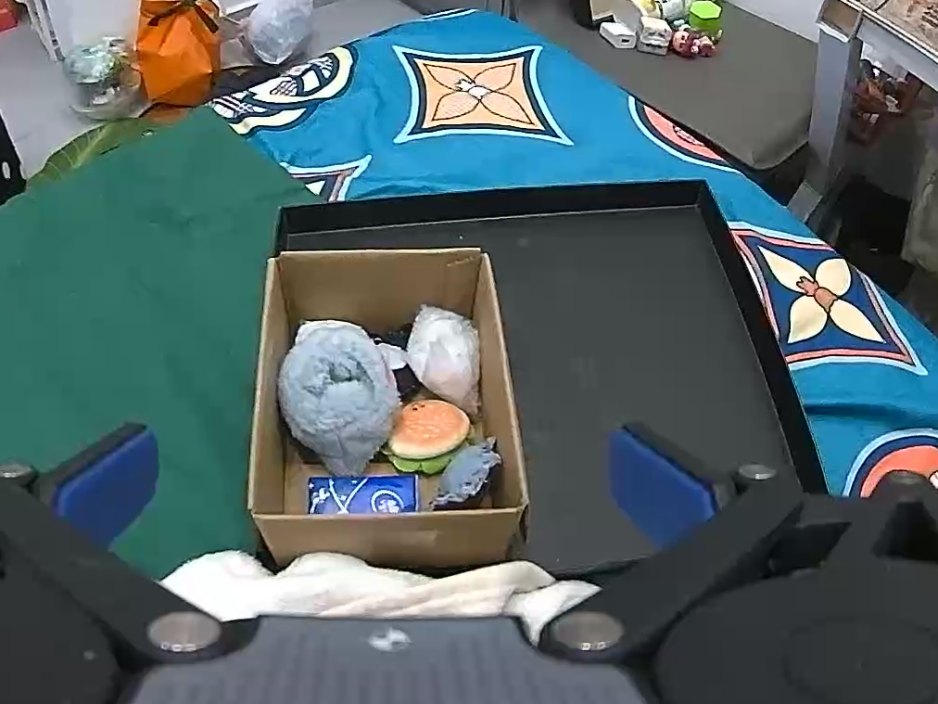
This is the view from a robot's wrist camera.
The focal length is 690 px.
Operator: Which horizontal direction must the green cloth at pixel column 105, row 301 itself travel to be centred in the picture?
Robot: right
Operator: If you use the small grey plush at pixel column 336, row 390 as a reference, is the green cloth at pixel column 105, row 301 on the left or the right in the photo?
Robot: left
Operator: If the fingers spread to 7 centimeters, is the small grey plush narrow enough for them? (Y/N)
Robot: N
